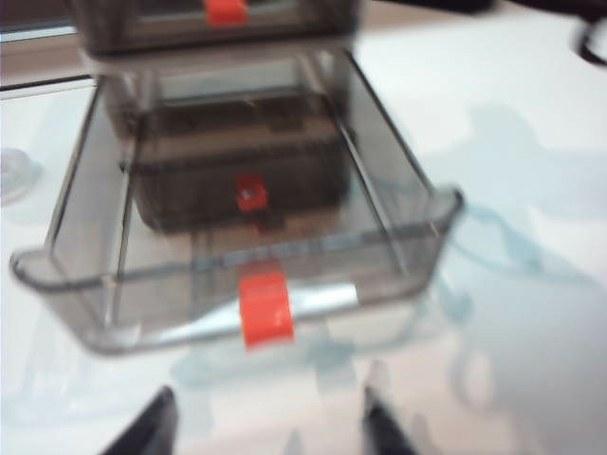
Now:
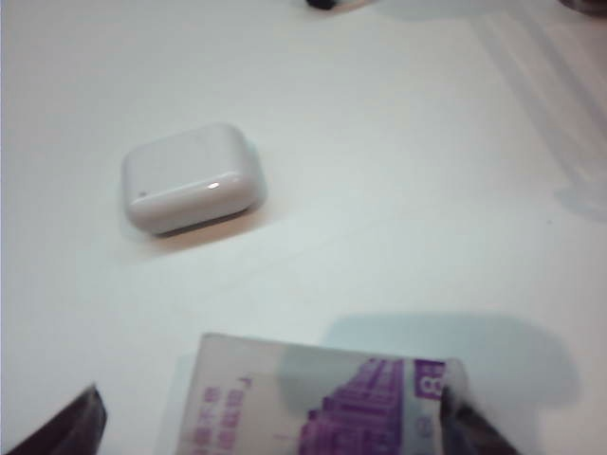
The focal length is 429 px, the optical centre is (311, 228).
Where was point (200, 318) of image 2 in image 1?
out of view
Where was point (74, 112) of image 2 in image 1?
out of view
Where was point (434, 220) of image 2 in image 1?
out of view
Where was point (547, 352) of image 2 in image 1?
out of view
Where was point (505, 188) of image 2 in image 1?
out of view
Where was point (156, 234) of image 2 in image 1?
out of view
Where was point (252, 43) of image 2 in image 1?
out of view
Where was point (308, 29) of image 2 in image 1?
out of view
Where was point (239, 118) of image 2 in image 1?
out of view
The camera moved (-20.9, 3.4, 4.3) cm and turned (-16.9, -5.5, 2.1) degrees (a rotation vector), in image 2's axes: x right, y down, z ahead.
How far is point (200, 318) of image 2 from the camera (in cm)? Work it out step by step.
Match in image 1: out of view, so can't triangulate
Depth ≈ 16.7 cm
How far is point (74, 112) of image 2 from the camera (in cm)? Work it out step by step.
Match in image 1: out of view, so can't triangulate
Depth ≈ 23.4 cm
